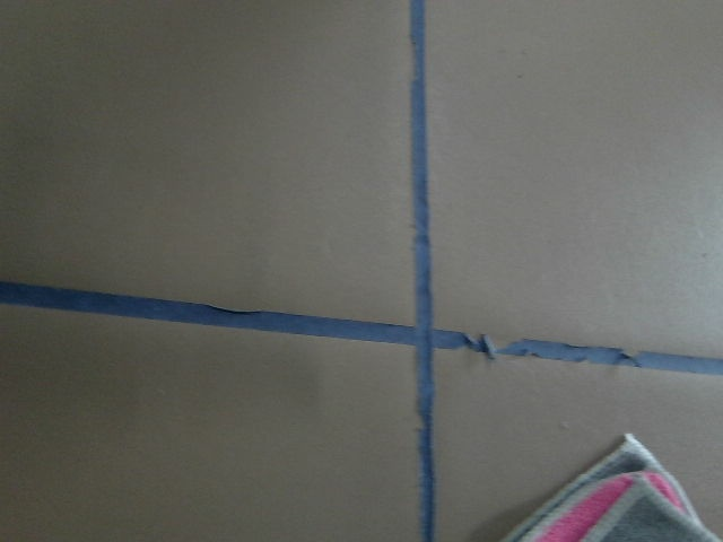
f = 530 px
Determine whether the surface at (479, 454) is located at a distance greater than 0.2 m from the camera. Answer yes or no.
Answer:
yes
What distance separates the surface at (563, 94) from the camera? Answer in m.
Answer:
0.366 m
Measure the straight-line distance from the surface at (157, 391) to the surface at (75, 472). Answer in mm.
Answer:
46 mm
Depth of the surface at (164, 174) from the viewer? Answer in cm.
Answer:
27.4 cm
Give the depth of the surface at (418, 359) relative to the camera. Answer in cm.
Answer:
28.1 cm
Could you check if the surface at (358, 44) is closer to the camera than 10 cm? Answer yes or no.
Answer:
no
